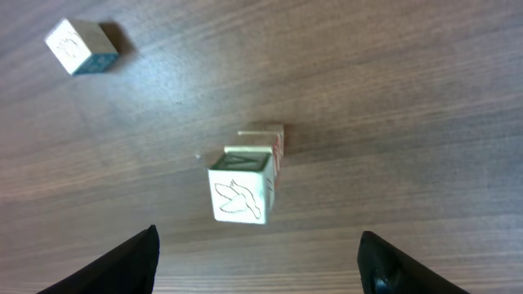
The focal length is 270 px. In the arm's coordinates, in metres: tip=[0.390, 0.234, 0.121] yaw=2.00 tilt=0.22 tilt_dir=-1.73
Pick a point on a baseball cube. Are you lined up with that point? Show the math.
Baseball cube: pixel (77, 40)
Where the gripper would land: (279, 173)
Gap right in the picture ≈ -0.160 m
Gap up in the picture ≈ 0.079 m
Picture right, in the arm's axes = (cos(yaw), sin(yaw)) = (cos(2.00), sin(2.00)) = (-0.416, 0.909)
Picture up, in the arm's axes = (-sin(yaw), cos(yaw)) = (-0.909, -0.416)
Move = gap right × picture right + gap up × picture up = -0.160 × (-0.416, 0.909) + 0.079 × (-0.909, -0.416) = (-0.005, -0.178) m
Target = tip + move = (0.390, 0.234) + (-0.005, -0.178) = (0.385, 0.056) m
Length of the move = √((-0.005)² + (-0.178)²) = 0.178 m
Lined up (within 0.02 m)? 0.178 ≥ 0.02, so no
